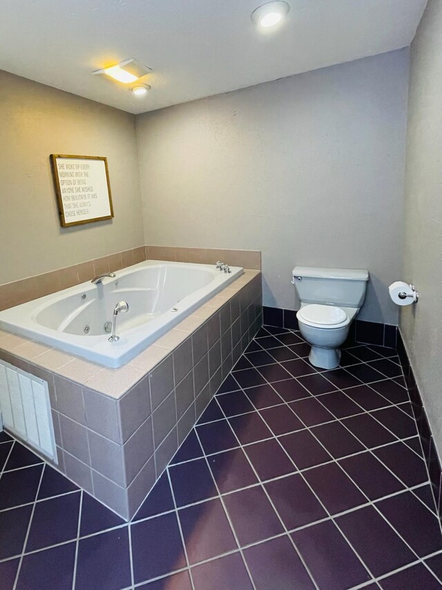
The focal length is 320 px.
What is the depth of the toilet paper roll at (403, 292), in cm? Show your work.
Opposite edges: (388, 293), (418, 293)
Actual span ≈ 16.2 cm
Apparent span = 418 − 388 = 30 px
Depth = focal length × actual span / apparent span = 320 × 16.2 / 30 = 172.8 cm
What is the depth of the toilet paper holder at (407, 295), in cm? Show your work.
Opposite edges: (398, 293), (418, 298)
Actual span ≈ 11.6 cm
Apparent span = √((418 − 398)² + (298 − 293)²) = 21 px
Depth = focal length × actual span / apparent span = 320 × 11.6 / 21 = 176.8 cm
